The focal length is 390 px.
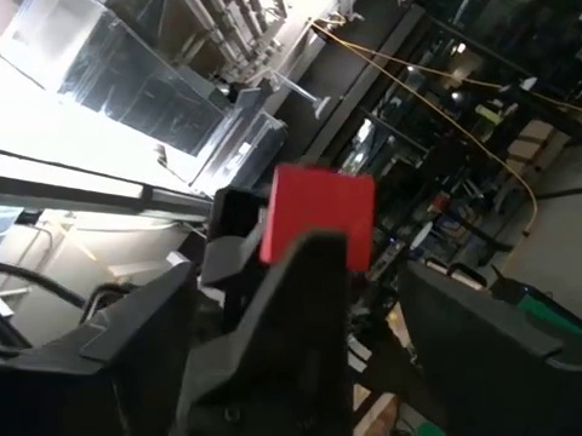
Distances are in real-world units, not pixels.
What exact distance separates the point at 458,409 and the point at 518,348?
2.4 centimetres

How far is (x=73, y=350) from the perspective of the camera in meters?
0.058

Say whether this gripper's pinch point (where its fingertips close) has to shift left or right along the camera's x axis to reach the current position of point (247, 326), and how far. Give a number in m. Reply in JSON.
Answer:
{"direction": "left", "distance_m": 0.018}

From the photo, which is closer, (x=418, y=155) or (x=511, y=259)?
(x=511, y=259)

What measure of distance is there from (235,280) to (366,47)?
5.026 metres

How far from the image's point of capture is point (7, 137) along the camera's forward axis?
157.9 cm

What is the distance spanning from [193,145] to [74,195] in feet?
4.910

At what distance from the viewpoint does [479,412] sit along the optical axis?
76mm

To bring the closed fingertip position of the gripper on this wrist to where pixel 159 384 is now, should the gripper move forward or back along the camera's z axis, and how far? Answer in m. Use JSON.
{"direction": "back", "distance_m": 0.034}

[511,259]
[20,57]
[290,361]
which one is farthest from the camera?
[511,259]

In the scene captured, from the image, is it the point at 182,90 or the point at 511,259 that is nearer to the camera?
the point at 182,90

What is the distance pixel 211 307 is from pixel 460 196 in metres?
4.602

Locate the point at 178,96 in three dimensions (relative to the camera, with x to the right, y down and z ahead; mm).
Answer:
(-707, -767, 2434)

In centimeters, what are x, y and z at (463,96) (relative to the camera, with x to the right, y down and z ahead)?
(190.7, -135.0, 443.9)

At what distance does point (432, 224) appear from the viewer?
4.426m

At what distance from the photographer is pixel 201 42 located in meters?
2.616

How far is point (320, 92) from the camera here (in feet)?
15.538

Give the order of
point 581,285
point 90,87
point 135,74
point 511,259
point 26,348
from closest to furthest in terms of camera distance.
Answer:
point 26,348, point 90,87, point 135,74, point 581,285, point 511,259

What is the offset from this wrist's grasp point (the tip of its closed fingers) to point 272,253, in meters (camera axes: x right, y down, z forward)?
(-0.010, -0.008, 0.000)

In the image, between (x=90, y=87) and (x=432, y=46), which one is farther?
(x=432, y=46)

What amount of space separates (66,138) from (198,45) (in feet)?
3.856

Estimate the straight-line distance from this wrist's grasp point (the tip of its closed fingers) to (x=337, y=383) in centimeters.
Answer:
3.9

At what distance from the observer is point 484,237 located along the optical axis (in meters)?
4.255

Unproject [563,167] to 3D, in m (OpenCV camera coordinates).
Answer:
(2.722, -0.504, 4.060)

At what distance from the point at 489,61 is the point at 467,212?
5.688ft

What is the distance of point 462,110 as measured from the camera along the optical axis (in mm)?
4425

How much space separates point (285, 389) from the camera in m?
0.126
